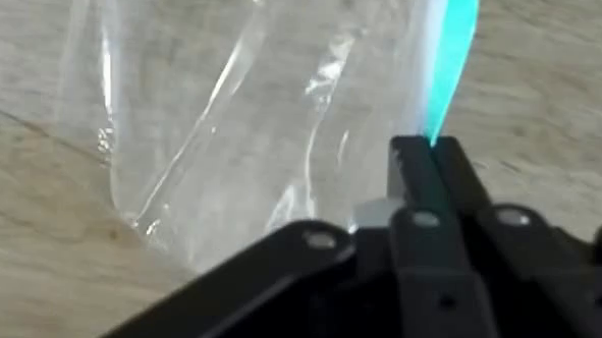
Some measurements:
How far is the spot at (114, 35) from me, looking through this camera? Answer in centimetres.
26.8 cm

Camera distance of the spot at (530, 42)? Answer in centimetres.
29.5 cm

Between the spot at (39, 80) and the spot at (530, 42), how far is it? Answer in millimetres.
190 mm

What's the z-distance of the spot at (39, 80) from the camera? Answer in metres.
0.273 m

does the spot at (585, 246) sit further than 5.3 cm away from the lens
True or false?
true

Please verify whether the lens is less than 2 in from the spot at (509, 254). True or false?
false

